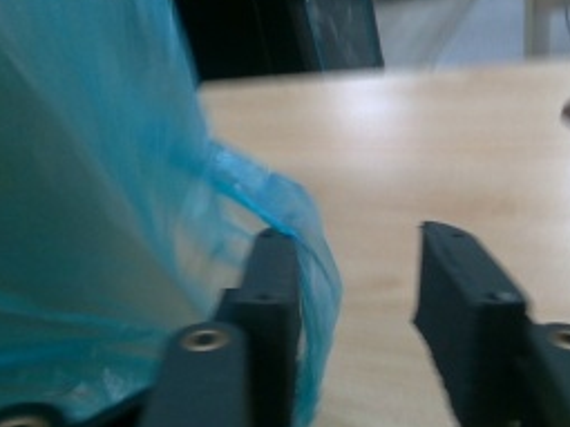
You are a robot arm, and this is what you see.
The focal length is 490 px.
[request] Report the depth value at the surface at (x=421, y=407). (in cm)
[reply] 16.9 cm
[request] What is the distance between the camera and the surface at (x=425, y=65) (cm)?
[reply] 208.5 cm
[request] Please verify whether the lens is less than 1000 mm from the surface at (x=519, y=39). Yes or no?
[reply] no
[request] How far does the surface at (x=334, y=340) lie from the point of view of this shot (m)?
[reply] 0.207 m
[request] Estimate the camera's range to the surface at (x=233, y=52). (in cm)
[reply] 142.9 cm
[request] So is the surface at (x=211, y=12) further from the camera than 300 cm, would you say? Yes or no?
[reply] no
